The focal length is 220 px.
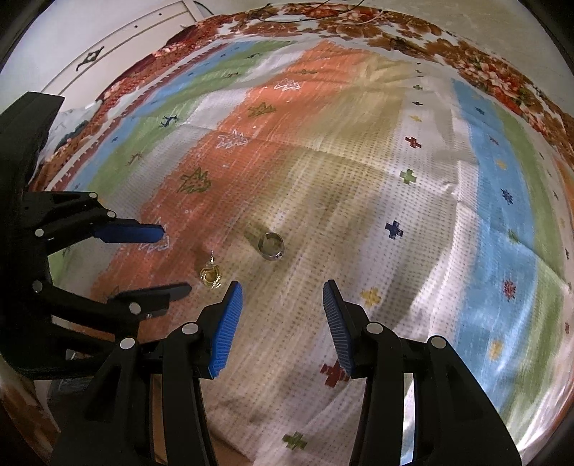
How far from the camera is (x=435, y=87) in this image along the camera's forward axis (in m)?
0.261

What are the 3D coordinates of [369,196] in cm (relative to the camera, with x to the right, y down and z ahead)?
(7.0, -3.2, 17.4)

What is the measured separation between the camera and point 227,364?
0.428ft

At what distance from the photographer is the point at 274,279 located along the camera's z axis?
0.156 m

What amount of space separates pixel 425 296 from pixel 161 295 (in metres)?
0.180

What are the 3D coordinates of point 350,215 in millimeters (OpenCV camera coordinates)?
(51, -15, 171)

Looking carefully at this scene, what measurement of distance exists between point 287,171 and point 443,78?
43.6cm

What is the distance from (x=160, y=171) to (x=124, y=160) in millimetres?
104

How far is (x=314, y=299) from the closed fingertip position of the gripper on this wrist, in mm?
27

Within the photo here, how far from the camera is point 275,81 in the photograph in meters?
0.288

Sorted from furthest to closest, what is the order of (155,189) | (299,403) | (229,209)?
(155,189)
(229,209)
(299,403)

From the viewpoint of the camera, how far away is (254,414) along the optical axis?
0.112 m

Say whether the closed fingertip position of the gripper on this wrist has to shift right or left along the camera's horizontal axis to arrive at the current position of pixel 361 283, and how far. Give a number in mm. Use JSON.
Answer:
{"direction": "right", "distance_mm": 52}

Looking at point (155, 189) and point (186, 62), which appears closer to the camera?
point (155, 189)

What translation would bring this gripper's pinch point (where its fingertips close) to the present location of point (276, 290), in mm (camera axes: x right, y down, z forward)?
(-8, 3, 23)

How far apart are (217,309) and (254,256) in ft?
0.251

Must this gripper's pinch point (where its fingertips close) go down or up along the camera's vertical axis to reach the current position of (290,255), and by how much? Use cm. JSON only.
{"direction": "up", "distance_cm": 2.1}

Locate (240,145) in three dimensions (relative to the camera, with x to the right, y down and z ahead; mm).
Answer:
(-50, -99, 226)

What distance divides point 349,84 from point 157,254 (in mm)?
340

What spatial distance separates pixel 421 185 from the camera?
0.172 meters

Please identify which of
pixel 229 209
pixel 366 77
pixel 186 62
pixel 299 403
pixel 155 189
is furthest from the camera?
pixel 186 62

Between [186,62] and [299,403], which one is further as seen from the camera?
[186,62]

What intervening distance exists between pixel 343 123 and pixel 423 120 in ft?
0.371

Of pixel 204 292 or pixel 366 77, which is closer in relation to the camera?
pixel 204 292

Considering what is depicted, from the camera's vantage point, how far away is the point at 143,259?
17.5cm

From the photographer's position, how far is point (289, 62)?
0.324 meters

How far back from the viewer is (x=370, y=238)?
16.0 centimetres
